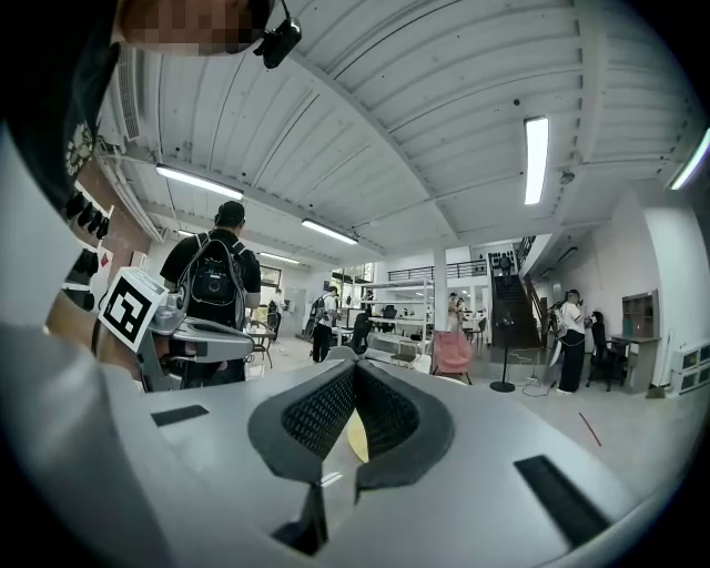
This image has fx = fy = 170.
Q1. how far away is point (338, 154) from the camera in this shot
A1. About 169.9 centimetres from the camera.

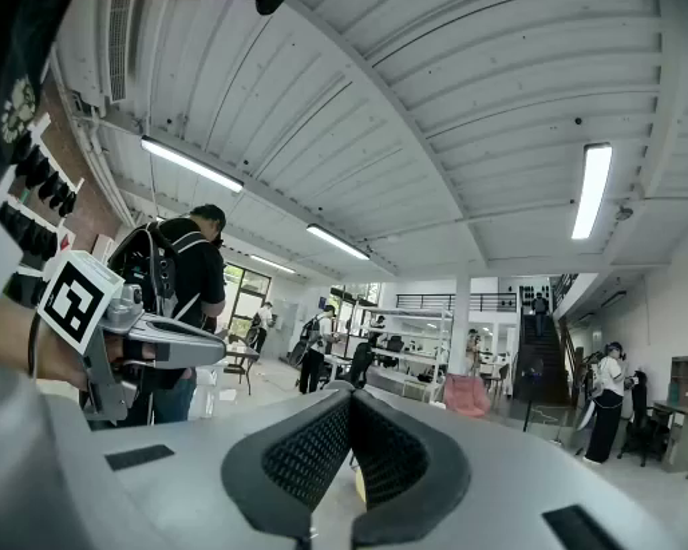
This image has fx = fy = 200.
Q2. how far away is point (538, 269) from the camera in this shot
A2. About 248.4 centimetres from the camera.

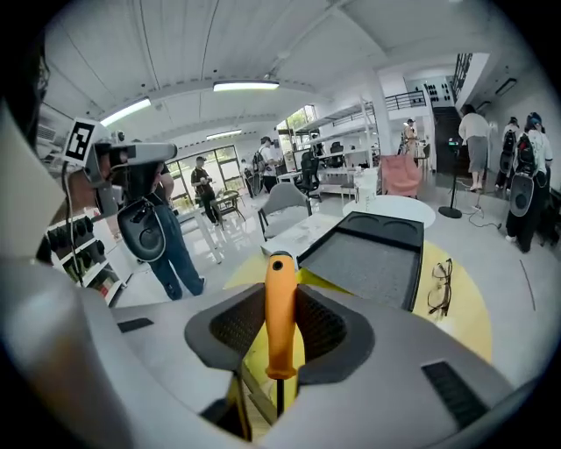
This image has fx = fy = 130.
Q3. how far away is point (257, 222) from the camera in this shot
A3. About 295.7 centimetres from the camera.

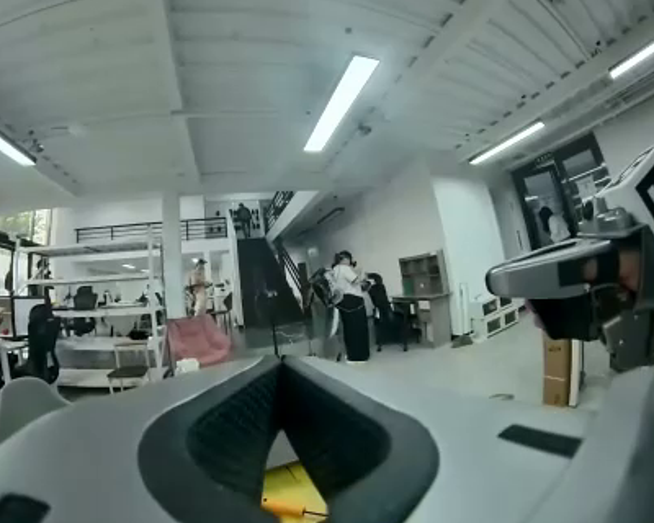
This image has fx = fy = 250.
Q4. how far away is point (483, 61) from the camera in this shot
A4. About 180.0 centimetres from the camera.

